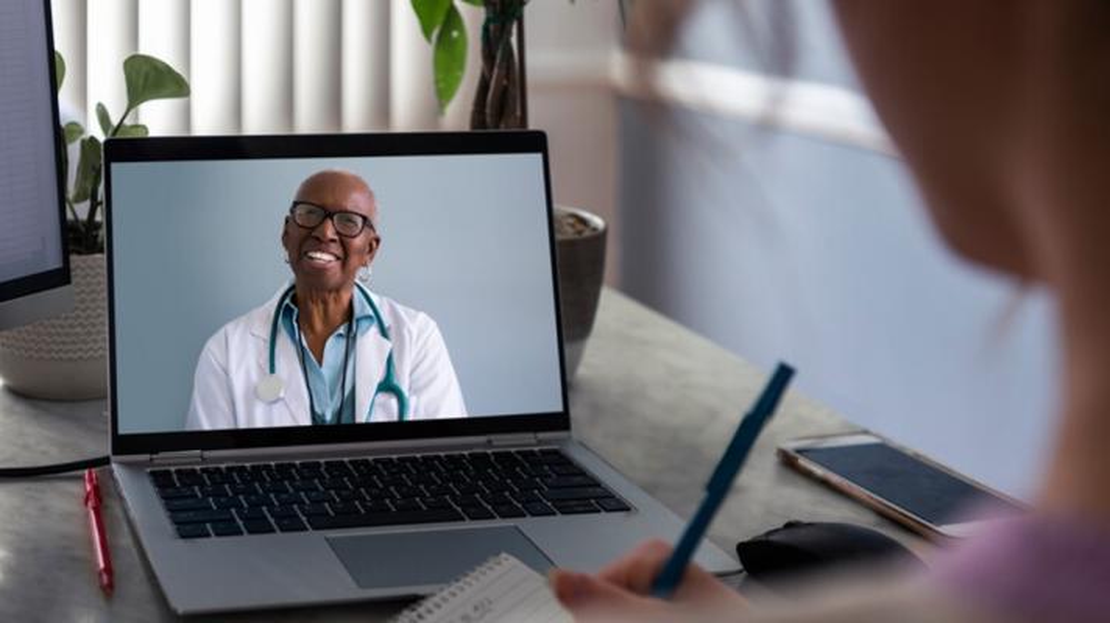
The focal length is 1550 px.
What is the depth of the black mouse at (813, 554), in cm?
100.0
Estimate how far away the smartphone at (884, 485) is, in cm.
120.3
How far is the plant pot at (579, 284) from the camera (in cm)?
145.4
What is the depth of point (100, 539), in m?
1.07
